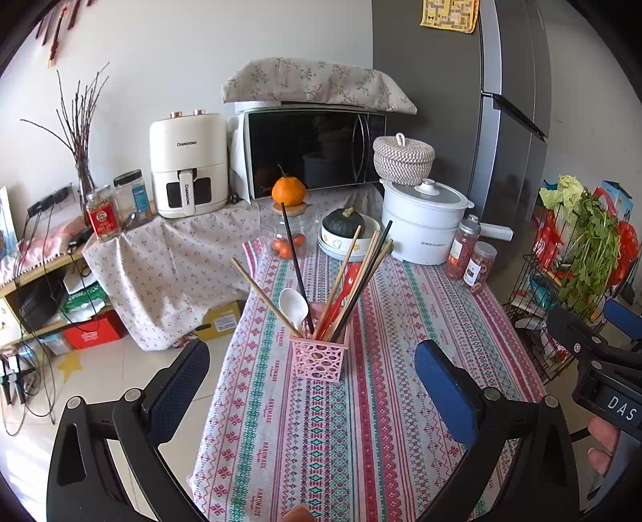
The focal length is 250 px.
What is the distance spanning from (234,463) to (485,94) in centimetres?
104.1

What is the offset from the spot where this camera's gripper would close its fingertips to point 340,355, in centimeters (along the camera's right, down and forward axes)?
(3.6, 7.8, 18.6)

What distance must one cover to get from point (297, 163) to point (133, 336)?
77.8 centimetres

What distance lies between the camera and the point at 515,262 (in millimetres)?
1176

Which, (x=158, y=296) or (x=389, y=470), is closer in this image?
(x=389, y=470)

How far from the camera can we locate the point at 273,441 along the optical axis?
0.905 feet

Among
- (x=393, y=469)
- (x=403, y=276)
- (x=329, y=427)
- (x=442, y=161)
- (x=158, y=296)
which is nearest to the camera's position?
(x=393, y=469)

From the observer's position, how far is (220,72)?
626 mm

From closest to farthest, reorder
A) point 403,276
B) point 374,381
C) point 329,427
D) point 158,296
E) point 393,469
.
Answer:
1. point 393,469
2. point 329,427
3. point 374,381
4. point 403,276
5. point 158,296

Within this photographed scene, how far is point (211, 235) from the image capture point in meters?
0.685

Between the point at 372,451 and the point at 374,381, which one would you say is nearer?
the point at 372,451

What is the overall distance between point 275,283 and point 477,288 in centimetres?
49.1

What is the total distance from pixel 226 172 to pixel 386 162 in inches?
18.07

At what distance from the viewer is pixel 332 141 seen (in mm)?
666

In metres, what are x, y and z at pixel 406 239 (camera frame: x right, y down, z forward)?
(0.229, -0.080, 0.579)

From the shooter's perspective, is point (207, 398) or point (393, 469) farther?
point (207, 398)

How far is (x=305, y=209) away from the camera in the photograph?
598 millimetres

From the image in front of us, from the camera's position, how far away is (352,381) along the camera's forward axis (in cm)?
36.1

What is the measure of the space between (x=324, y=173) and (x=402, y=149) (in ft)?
0.877

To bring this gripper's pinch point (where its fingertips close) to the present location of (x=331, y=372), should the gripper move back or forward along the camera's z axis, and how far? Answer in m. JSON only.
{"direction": "forward", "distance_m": 0.214}

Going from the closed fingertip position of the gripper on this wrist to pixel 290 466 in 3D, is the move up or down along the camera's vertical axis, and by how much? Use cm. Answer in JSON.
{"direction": "down", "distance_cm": 21.9}

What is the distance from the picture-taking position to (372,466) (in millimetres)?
243

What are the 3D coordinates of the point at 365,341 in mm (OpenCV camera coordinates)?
(93, 126, 427)

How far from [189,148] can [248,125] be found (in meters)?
0.171

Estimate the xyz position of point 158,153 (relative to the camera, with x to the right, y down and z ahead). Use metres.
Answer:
(-0.424, -0.321, 0.517)

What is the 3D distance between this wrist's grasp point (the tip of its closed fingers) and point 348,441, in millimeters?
251

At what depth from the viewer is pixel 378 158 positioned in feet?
1.934
